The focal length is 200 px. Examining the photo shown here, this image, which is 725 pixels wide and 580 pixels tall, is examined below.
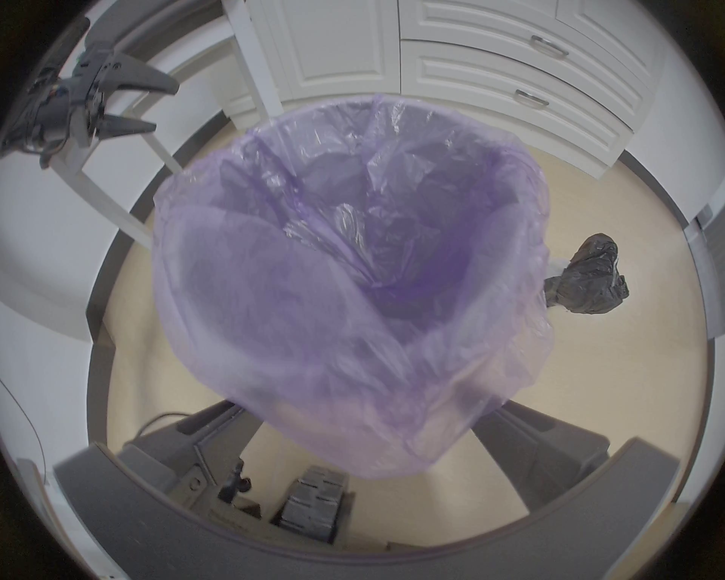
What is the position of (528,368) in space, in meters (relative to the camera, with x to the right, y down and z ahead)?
(0.270, 0.126, 0.245)

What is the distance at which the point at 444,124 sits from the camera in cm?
12.1

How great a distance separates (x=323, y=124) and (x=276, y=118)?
45 mm

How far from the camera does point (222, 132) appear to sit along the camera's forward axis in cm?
73.7

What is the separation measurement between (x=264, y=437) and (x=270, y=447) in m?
0.019

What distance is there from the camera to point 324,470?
0.696ft

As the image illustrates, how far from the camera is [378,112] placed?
0.470 ft

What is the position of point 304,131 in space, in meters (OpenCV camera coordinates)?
(-0.055, -0.152, 0.152)

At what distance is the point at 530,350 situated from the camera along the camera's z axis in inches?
10.01

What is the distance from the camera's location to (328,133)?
0.157m

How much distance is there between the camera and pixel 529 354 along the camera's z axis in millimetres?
253

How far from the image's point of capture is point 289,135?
148 mm

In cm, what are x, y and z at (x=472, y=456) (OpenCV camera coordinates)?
(16.4, 24.8, 21.4)

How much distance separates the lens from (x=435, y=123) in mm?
126
